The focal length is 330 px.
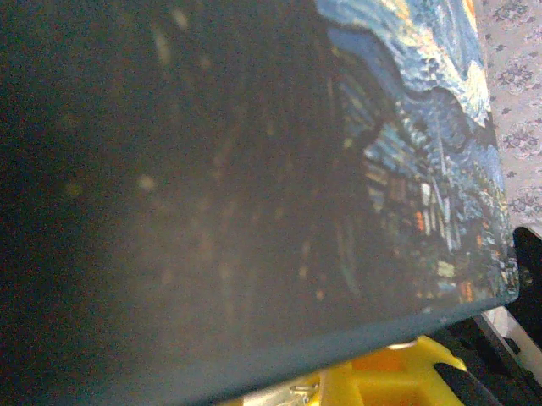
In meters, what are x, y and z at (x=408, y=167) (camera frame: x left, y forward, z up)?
(-0.024, 0.061, 0.007)

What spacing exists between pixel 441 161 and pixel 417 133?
1.1 centimetres

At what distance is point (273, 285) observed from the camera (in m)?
0.038

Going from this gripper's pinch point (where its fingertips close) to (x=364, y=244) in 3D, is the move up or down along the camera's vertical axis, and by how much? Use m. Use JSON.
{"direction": "up", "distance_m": 0.029}

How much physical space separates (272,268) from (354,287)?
0.049 feet

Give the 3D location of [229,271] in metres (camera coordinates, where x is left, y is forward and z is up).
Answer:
(0.005, 0.034, -0.007)

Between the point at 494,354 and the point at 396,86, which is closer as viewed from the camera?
the point at 396,86

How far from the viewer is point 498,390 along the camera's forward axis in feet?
0.433

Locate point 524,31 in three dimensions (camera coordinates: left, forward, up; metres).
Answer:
(-0.435, 0.574, 0.300)

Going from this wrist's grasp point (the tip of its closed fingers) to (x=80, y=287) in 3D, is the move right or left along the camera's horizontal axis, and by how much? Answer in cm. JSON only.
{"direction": "left", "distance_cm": 1.7}

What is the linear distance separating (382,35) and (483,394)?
6.5cm

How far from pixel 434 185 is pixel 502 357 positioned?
128mm

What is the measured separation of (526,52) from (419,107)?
694 millimetres

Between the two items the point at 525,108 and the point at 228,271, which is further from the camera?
the point at 525,108

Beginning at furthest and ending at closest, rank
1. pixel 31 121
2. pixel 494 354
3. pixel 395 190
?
pixel 494 354 → pixel 395 190 → pixel 31 121

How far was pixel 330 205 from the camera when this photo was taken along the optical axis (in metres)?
0.045

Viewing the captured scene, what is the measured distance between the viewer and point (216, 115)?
0.116 ft

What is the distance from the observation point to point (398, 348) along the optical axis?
6.4 centimetres

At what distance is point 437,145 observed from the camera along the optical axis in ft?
0.234

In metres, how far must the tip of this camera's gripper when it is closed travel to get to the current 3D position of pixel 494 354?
0.115

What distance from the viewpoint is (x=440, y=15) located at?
0.087m

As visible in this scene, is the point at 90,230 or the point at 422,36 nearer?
the point at 90,230

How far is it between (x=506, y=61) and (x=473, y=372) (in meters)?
0.650

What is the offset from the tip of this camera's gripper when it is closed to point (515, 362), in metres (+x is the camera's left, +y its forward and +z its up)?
(-0.106, 0.054, -0.036)

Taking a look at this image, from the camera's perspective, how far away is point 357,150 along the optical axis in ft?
0.168

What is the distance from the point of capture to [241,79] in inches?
1.50

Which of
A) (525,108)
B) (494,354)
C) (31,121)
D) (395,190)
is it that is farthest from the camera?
(525,108)
